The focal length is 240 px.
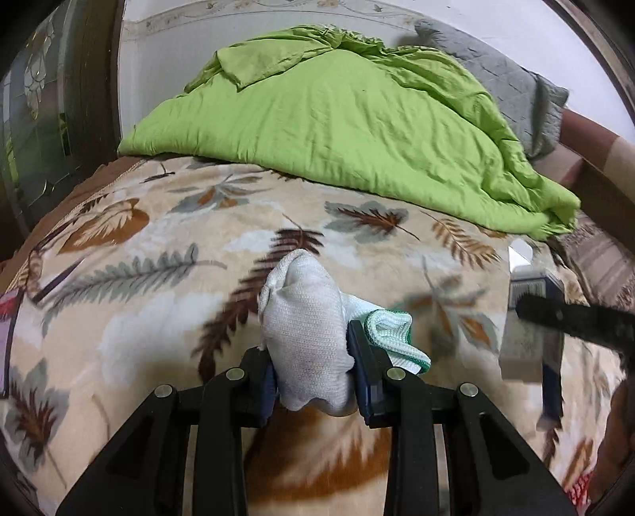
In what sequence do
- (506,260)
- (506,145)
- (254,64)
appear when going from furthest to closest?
(506,145) → (254,64) → (506,260)

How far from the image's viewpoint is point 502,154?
19.38 inches

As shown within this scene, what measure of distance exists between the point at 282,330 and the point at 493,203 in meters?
0.592

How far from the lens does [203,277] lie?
22.6 centimetres

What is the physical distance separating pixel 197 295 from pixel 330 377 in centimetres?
17.6

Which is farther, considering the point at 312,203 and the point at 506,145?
the point at 506,145

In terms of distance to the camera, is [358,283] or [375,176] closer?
[358,283]

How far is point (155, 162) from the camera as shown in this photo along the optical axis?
0.425 meters

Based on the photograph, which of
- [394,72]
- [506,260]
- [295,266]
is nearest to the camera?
[295,266]

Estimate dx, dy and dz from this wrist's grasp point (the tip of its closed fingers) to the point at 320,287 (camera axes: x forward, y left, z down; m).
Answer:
(-0.041, -0.002, -0.026)

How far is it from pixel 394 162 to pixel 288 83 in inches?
11.48

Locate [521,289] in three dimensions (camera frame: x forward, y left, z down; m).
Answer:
(0.135, -0.155, 0.019)

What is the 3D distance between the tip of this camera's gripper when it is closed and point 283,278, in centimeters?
4.8

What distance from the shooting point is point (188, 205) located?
322 mm

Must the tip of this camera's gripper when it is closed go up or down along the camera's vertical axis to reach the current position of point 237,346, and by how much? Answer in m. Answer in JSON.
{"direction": "down", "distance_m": 0.032}

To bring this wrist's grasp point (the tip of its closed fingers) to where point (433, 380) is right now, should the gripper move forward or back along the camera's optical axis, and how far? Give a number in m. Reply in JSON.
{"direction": "forward", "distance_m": 0.051}

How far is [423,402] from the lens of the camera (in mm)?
61

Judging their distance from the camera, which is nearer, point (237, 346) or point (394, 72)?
point (237, 346)

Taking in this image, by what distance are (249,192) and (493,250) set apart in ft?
1.414

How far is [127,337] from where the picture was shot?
160mm

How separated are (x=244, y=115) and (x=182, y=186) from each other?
199 millimetres

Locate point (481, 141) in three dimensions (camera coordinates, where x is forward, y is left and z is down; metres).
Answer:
(0.487, -0.447, -0.333)

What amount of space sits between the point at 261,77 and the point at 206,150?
0.677 feet

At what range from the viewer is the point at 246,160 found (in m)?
0.434

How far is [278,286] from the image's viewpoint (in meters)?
0.093

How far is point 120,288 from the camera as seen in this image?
0.648 ft

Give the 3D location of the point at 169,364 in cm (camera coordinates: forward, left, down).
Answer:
(15.3, 11.4, 7.8)
